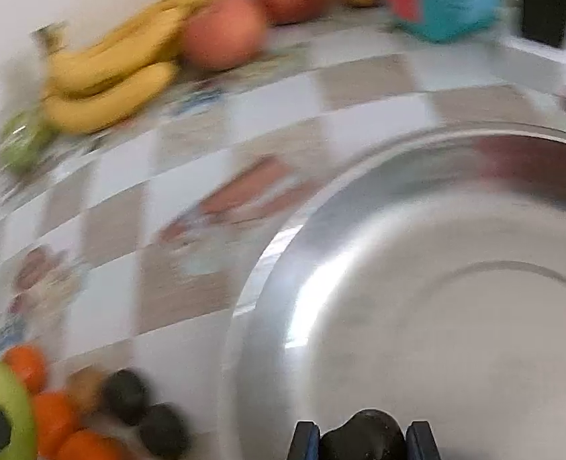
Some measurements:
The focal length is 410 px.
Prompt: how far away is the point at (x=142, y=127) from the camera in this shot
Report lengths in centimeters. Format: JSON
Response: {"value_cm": 34.7}

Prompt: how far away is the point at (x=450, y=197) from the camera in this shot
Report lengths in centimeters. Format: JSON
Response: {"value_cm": 19.0}

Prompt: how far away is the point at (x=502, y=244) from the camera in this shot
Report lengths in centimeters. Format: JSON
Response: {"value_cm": 17.5}

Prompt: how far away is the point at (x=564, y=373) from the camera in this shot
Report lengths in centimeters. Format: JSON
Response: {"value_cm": 13.3}

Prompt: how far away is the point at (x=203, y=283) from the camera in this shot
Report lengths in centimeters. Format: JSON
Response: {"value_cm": 22.4}

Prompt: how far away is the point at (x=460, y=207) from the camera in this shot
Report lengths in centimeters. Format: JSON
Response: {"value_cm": 18.9}

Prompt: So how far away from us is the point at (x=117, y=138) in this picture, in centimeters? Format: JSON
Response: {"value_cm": 35.4}

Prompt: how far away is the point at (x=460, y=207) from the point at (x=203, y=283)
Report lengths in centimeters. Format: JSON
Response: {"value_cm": 14.1}

